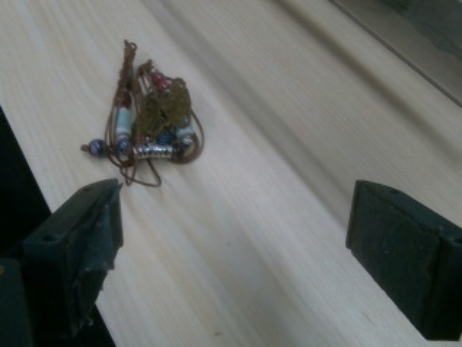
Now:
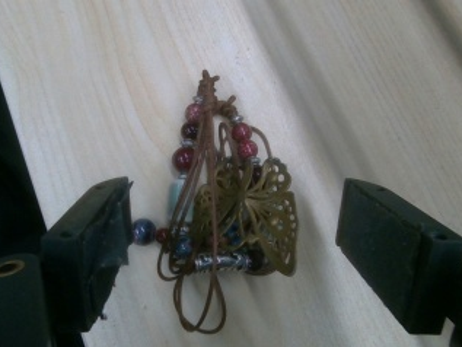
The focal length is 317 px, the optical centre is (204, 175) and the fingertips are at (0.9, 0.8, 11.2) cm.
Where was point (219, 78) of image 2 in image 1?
[136, 46]
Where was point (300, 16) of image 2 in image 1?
[189, 13]
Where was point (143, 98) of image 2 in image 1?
[90, 73]
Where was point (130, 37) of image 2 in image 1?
[78, 42]
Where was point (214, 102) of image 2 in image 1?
[137, 64]
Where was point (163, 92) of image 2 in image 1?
[103, 67]
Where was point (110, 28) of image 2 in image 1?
[64, 39]
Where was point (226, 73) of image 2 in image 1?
[144, 50]
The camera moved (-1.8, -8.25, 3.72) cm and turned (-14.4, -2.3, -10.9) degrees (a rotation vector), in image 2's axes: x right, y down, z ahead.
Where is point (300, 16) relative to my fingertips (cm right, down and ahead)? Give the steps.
In image 1: (189, 13)
Lens distortion: small
Corrected for the turn = (189, 13) rotated by (14.4, 2.3, 10.9) degrees = (245, -103)
Parallax in y = -103 − 16 = -119 px
Pixels from centre = -103 − 175 = -278 px
Depth = (focal length × move down − pixels from centre × move ahead) / parallax = (317 × (-8.25) − (-278) × 3.72) / (-119) = (-2615.25 − (-1034.16)) / (-119) = -1581.09 / (-119) = 13.3 cm
Right of the camera = (x − centre x) × depth / focal length = (300 − 204) × 13.3 / 317 = 4.0 cm
Down from the camera = (y − centre y) × depth / focal length = (16 − 175) × 13.3 / 317 = -6.7 cm
Offset = (right, down, depth) − fingertips = (4.0, -6.7, 13.3) − (0.9, 0.8, 11.2) = (3.1, -7.5, 2.1) cm
If I closed now, would that point be between the fingertips? no
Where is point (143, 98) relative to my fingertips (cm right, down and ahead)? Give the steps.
In image 1: (90, 73)
Lens distortion: small
Corrected for the turn = (90, 73) rotated by (14.4, 2.3, 10.9) degrees = (122, -45)
Parallax in y = -45 − 98 = -143 px
Pixels from centre = -45 − 175 = -220 px
Depth = (focal length × move down − pixels from centre × move ahead) / parallax = (317 × (-8.25) − (-220) × 3.72) / (-143) = (-2615.25 − (-818.4)) / (-143) = -1796.85 / (-143) = 12.6 cm
Right of the camera = (x − centre x) × depth / focal length = (143 − 204) × 12.6 / 317 = -2.4 cm
Down from the camera = (y − centre y) × depth / focal length = (98 − 175) × 12.6 / 317 = -3.1 cm
Offset = (right, down, depth) − fingertips = (-2.4, -3.1, 12.6) − (0.9, 0.8, 11.2) = (-3.3, -3.9, 1.4) cm
If I closed now, would that point be between the fingertips? no
